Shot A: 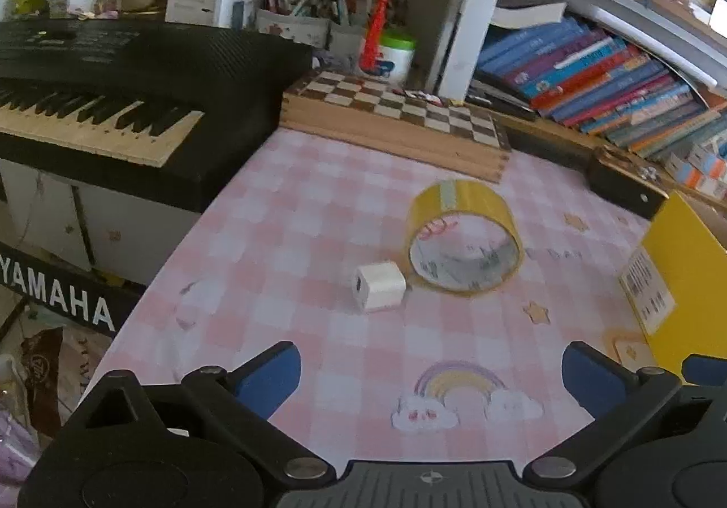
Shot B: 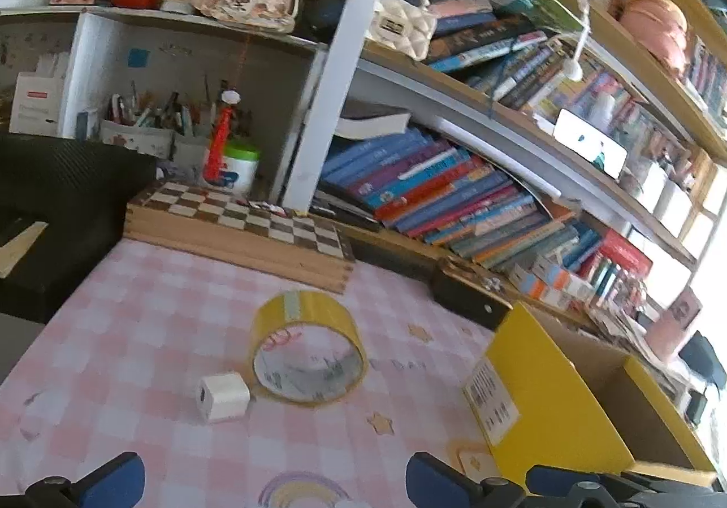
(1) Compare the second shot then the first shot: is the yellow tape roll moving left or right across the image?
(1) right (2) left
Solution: 1
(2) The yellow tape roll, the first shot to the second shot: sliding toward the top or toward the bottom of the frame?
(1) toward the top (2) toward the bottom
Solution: 2
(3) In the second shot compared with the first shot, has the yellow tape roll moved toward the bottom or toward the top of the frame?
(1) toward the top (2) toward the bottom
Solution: 2
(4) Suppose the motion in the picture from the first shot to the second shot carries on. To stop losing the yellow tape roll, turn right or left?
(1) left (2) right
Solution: 1
